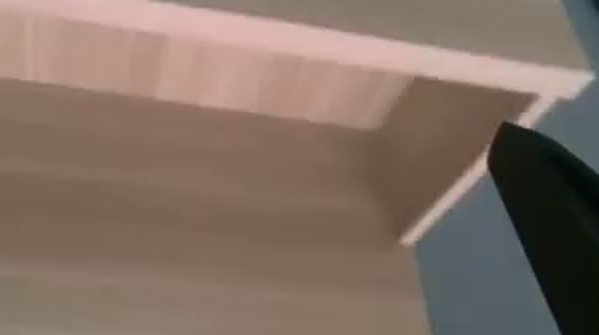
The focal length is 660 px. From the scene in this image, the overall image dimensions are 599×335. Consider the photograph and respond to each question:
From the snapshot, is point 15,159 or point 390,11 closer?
point 390,11

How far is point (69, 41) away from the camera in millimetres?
579

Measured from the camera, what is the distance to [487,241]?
165.5cm

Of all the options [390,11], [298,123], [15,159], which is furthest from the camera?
[298,123]

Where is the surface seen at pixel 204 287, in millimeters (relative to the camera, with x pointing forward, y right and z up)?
(571, -86, -107)

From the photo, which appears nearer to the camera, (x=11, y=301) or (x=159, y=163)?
(x=11, y=301)

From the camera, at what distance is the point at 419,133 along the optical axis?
63.9 cm

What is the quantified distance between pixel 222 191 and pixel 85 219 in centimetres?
13.6

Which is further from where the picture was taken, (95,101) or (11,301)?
(95,101)

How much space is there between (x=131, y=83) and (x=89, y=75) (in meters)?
0.04

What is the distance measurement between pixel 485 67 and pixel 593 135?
1756 mm

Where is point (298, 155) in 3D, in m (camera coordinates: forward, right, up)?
(0.684, -0.004, 0.012)

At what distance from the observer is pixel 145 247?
0.57 metres

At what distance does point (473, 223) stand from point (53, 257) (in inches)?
50.99

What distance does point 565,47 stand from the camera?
48.2 cm

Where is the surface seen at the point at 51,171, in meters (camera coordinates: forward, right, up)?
(0.572, -0.229, -0.003)

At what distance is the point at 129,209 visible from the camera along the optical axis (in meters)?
0.58

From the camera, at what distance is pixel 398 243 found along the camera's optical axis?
0.67 metres

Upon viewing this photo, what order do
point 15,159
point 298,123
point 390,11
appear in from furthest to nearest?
point 298,123 → point 15,159 → point 390,11

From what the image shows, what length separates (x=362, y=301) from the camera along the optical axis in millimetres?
623

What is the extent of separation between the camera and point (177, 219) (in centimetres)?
59.5

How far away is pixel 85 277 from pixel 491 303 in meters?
1.22

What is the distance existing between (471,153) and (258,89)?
21.6cm
